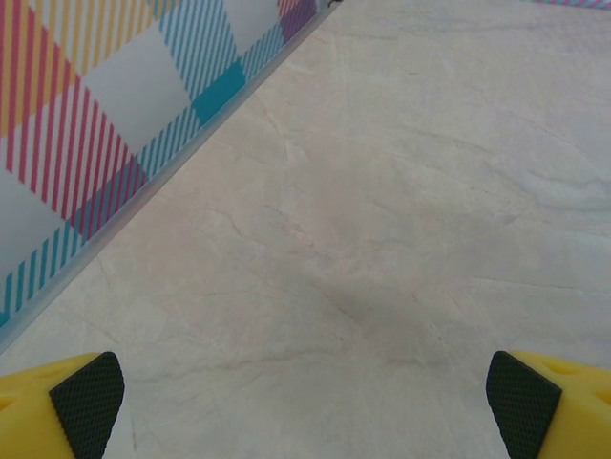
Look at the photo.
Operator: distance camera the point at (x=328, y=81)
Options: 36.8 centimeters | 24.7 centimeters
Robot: 36.8 centimeters
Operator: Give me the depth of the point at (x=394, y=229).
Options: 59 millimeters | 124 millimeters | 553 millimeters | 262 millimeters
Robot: 262 millimeters
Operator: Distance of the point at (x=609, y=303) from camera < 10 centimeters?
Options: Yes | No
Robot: No
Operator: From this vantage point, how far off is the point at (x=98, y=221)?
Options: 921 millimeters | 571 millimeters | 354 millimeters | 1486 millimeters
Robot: 354 millimeters
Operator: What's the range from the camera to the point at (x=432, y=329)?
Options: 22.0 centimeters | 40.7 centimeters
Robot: 22.0 centimeters
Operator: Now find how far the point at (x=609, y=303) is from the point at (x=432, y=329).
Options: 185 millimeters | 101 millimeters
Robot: 101 millimeters
